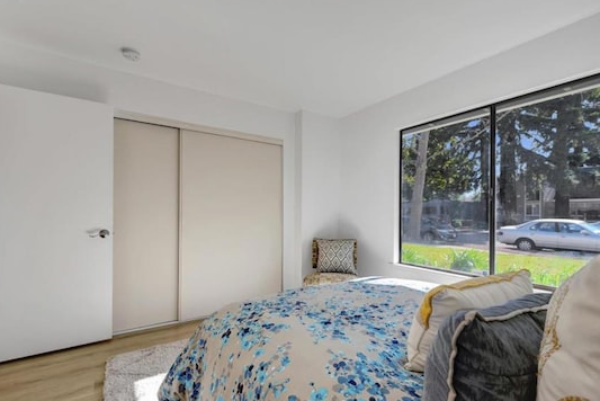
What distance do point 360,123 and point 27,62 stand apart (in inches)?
129

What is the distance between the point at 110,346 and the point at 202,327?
5.42 feet

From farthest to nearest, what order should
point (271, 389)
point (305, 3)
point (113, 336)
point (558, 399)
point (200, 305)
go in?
point (200, 305) → point (113, 336) → point (305, 3) → point (271, 389) → point (558, 399)

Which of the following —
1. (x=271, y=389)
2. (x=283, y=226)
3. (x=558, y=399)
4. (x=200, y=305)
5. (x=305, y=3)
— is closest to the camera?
(x=558, y=399)

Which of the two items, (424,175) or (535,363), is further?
(424,175)

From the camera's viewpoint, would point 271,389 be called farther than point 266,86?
No

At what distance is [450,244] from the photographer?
114 inches

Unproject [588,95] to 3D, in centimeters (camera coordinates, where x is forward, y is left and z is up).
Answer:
(213, -203, 74)

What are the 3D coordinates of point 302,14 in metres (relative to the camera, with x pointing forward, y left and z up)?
(1.99, -0.01, 1.23)

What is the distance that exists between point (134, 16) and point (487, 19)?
239 cm

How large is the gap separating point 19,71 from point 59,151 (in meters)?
0.72

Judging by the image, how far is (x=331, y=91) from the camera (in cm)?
321

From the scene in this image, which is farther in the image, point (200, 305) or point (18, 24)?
point (200, 305)

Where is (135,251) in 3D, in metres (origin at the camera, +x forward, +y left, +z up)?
(2.79, 1.60, -0.50)

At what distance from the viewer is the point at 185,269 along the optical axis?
303cm

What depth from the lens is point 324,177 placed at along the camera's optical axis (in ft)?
12.7

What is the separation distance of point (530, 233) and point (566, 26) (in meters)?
1.49

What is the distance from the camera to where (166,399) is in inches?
51.5

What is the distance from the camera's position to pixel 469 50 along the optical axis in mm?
2405

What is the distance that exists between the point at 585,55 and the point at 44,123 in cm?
394

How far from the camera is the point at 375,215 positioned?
347cm

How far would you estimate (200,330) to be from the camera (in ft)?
4.50

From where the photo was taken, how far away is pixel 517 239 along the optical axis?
2.42m
